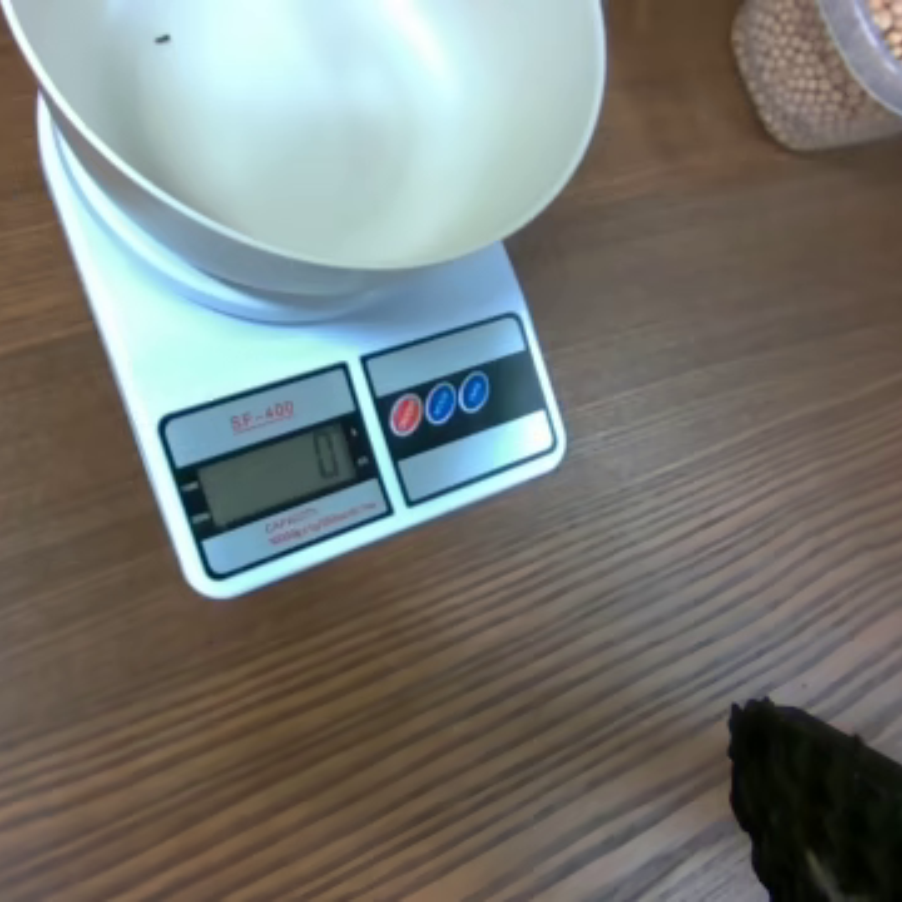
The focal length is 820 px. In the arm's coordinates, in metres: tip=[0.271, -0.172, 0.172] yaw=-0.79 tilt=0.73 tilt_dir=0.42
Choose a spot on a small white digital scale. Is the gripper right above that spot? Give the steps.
Small white digital scale: pixel (326, 429)
Going straight down, the gripper lands at: (202, 667)
Gap right in the picture ~ 0.035 m
Gap up in the picture ~ 0.079 m
Picture right, in the arm's axes = (cos(yaw), sin(yaw)) = (cos(-0.79), sin(-0.79)) = (0.704, -0.710)
Picture up, in the arm's axes = (-sin(yaw), cos(yaw)) = (0.710, 0.704)
Move = gap right * picture right + gap up * picture up = 0.035 * (0.704, -0.710) + 0.079 * (0.710, 0.704) = (0.081, 0.031) m
New position = tip + move = (0.271, -0.172) + (0.081, 0.031) = (0.352, -0.141) m
Length of the move = sqrt(0.081**2 + 0.031**2) = 0.087 m
Lined up (within 0.02 m)? 0.087 >= 0.02, so no
